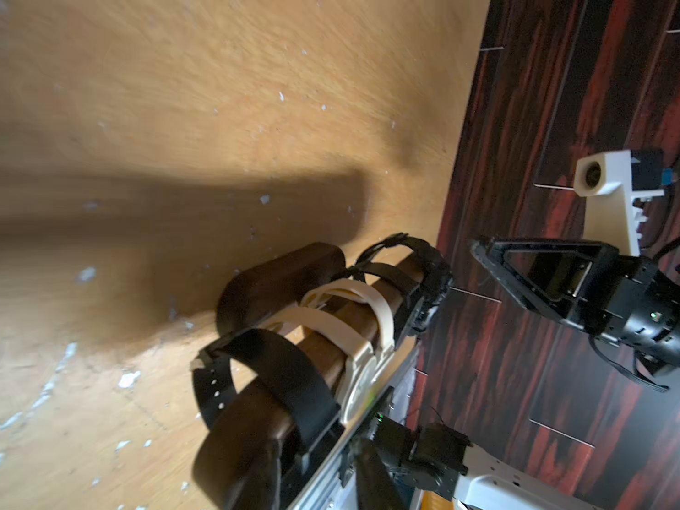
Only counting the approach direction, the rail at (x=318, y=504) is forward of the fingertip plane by 18.2 centimetres.
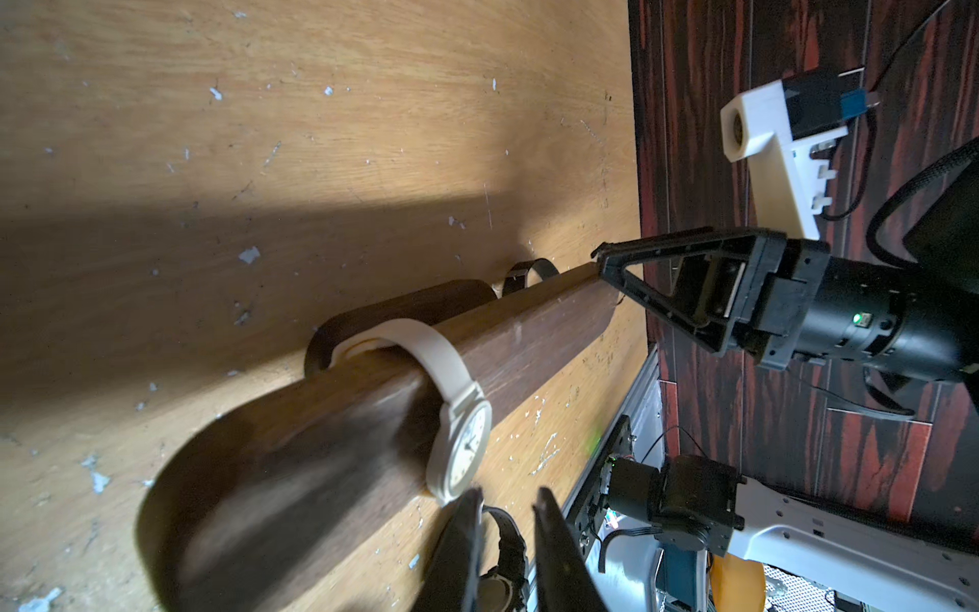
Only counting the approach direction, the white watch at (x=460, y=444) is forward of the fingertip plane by 1.5 centimetres.
